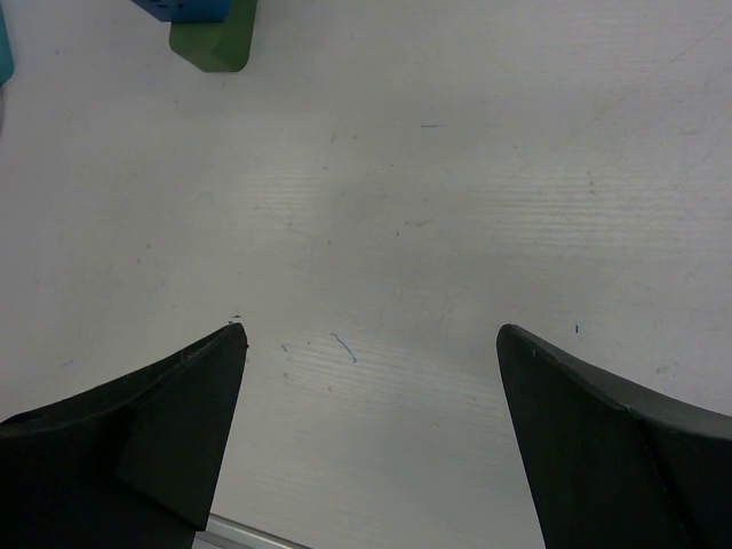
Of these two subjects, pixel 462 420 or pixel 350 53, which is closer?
pixel 462 420

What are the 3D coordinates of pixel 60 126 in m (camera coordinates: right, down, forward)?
(-0.272, -0.134, 0.384)

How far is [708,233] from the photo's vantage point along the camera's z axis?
0.214 metres

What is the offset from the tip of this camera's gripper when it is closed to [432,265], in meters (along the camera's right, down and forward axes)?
(0.035, -0.027, 0.114)

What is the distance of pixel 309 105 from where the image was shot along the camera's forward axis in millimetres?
294

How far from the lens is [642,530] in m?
0.071

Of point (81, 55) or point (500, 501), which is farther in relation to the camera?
point (81, 55)

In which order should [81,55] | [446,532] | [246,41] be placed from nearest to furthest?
1. [446,532]
2. [246,41]
3. [81,55]

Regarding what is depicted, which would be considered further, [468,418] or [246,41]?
[246,41]

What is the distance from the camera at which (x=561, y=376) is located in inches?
3.87

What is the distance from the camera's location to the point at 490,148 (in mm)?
252

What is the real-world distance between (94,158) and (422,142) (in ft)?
0.918

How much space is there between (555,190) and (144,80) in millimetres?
317

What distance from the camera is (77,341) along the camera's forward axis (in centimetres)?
37.2

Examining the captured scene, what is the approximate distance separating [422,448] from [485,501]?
4.4cm

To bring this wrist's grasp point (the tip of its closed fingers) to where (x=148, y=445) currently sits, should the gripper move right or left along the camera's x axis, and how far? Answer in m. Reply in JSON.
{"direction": "left", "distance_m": 0.043}

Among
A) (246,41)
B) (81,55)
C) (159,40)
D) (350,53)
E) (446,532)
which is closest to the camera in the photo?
(446,532)

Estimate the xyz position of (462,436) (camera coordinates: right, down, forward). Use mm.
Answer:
(50, 88, 255)

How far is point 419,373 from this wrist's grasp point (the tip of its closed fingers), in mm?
124

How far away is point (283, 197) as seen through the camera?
0.300 metres

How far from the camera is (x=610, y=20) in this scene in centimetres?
23.0

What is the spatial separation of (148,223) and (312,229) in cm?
14.5

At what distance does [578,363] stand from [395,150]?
196 millimetres

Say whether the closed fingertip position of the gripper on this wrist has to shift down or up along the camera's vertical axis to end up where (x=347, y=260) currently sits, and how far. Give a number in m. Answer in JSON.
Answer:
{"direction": "up", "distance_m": 0.031}

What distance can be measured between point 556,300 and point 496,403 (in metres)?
0.065

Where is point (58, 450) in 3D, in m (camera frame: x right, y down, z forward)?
(-0.045, 0.024, 0.063)

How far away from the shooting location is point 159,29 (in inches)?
13.53
